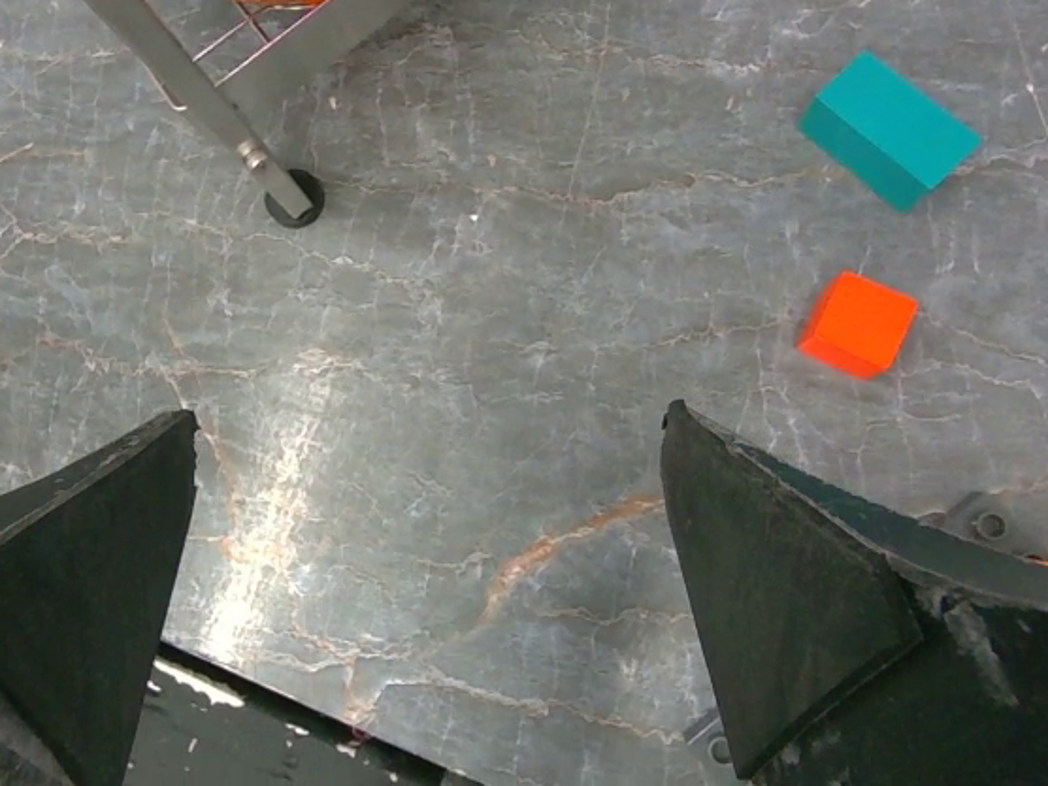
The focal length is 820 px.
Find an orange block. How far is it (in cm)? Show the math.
Pixel: (858, 325)
Endpoints: (838, 370), (875, 282)
Size in the image = sqrt((875 - 838)**2 + (370 - 282)**2) = 95 px
Actual size ~ 3.2 cm
Depth = focal length * actual size / size in the image = 820 * 3.2 / 95 = 27.6 cm
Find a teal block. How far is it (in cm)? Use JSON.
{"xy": [890, 127], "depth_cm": 27.2}
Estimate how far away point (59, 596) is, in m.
0.094
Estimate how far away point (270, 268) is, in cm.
33.0
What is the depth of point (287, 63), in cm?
27.2
